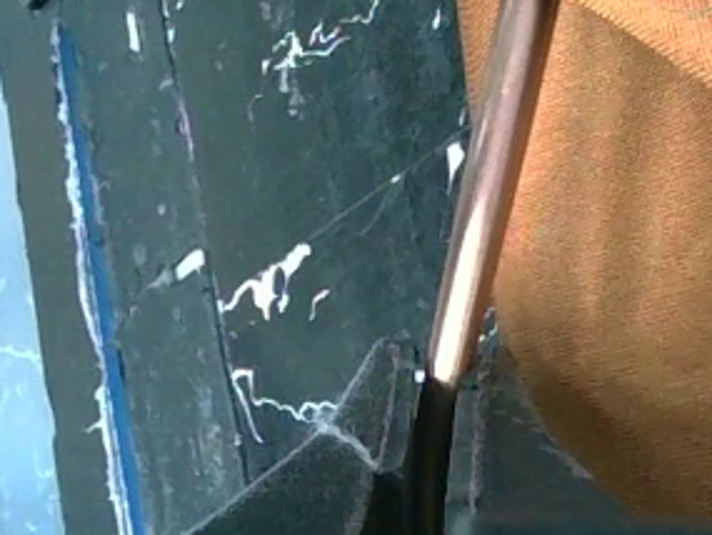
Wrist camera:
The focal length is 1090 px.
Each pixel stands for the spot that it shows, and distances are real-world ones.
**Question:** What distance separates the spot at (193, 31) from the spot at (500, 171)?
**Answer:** around 16.3 centimeters

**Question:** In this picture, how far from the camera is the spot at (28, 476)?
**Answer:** around 39.6 centimeters

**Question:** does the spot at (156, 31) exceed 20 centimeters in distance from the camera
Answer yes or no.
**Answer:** yes

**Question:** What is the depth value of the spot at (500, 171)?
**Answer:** around 13.1 centimeters

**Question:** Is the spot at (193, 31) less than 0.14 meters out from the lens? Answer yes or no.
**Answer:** no

